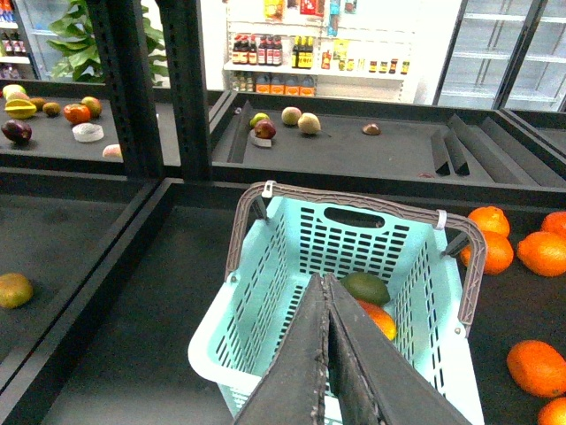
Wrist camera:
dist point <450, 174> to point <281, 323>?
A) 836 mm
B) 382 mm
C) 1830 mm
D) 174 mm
A)
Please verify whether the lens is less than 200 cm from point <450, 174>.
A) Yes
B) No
A)
